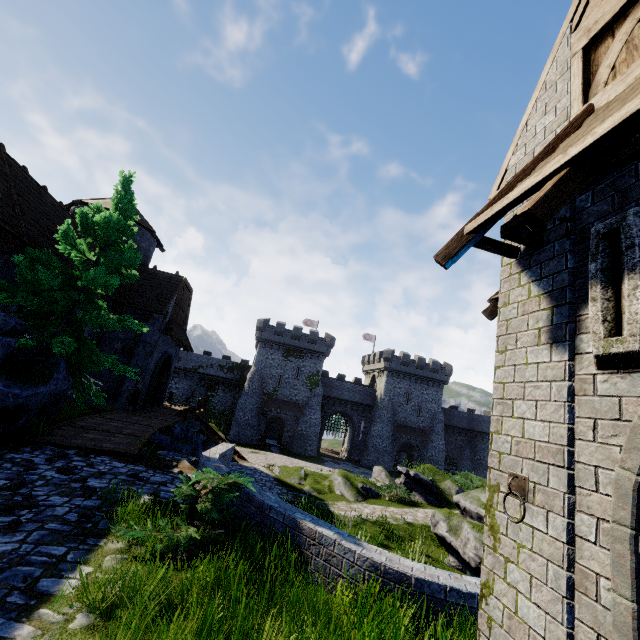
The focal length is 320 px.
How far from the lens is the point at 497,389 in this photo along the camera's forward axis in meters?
3.67

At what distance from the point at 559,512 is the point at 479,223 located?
2756 millimetres

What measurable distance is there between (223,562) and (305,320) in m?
53.1

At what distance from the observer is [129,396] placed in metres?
18.6

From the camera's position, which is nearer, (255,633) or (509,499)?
(509,499)

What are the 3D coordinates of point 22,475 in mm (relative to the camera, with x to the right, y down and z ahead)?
(-6126, 3202, 6590)

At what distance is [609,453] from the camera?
2.46 metres

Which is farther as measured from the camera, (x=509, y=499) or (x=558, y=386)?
(x=509, y=499)

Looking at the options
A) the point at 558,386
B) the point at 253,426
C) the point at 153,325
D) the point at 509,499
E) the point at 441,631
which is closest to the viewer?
the point at 558,386

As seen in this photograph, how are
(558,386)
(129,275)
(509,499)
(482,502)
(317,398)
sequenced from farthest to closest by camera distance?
(317,398) > (129,275) > (482,502) > (509,499) > (558,386)

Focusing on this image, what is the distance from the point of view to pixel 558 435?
2.83 meters

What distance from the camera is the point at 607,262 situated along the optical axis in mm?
2738

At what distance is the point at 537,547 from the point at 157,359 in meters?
21.8

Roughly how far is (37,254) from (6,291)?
4.64 ft

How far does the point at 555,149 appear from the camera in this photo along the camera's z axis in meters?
3.40

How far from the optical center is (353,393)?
50406mm

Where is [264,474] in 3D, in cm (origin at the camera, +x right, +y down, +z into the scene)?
(-327, 910, 1884)

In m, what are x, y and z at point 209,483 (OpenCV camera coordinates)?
(-1.85, 2.74, 5.36)

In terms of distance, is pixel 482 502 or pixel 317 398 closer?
pixel 482 502

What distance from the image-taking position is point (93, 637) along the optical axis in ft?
10.4

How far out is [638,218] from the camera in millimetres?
2572

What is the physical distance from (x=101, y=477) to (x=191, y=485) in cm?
322

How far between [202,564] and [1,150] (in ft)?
50.7
